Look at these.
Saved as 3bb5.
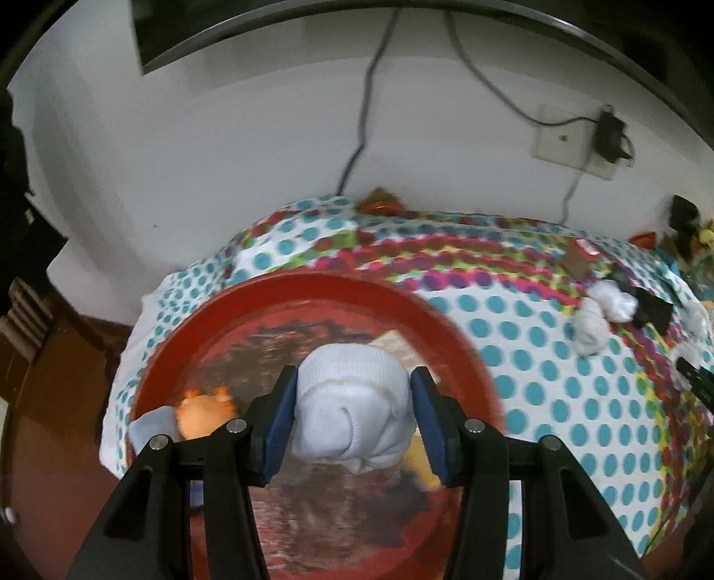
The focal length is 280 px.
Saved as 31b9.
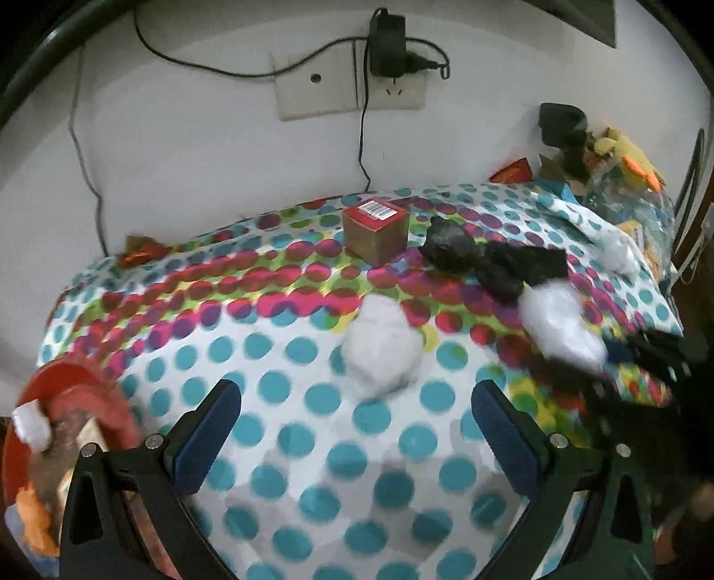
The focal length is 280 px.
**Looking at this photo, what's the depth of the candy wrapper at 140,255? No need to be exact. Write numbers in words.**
Eleven inches

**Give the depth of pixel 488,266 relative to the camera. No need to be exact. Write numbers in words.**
Eight inches

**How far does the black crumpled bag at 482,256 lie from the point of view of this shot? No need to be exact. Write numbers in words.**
Eight inches

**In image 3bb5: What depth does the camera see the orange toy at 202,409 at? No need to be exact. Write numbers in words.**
Seven inches

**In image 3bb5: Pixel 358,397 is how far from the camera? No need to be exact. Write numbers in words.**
Three inches

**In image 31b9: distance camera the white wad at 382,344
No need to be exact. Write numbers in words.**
Seven inches

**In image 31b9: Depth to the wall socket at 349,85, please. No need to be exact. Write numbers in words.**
Nine inches

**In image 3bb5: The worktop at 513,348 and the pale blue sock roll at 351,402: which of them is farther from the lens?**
The worktop

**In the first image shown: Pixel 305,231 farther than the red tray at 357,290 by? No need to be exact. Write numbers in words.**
Three inches

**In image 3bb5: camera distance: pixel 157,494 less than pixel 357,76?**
Yes

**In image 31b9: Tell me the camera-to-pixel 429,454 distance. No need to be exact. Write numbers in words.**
Six inches

